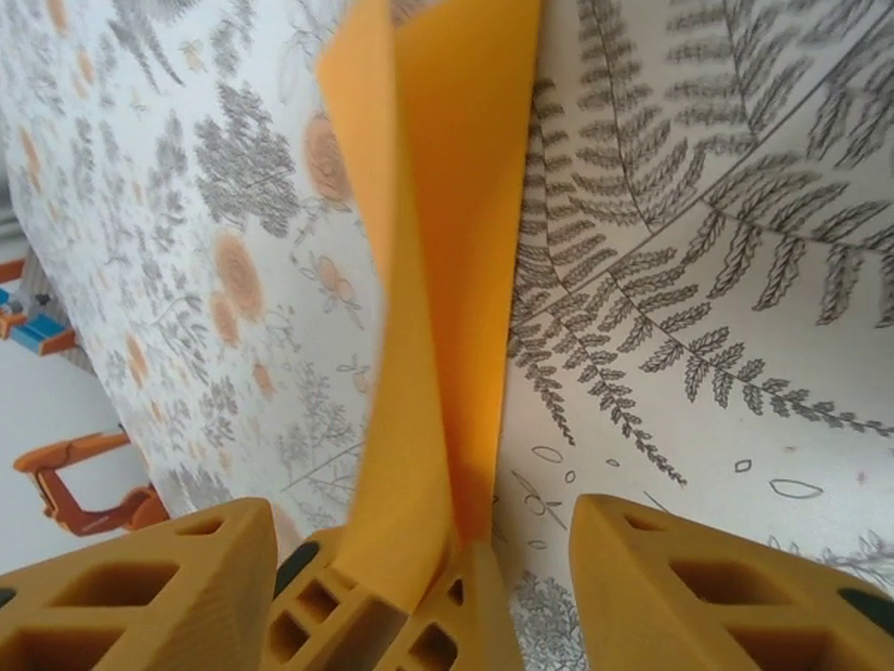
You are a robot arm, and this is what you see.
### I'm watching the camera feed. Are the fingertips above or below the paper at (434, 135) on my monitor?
Below.

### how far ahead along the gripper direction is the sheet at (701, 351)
0.029 m.

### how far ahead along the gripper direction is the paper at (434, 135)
0.065 m.

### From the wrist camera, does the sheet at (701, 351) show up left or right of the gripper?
Right.

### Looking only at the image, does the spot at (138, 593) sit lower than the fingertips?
Yes.

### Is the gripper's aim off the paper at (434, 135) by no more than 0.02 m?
No.

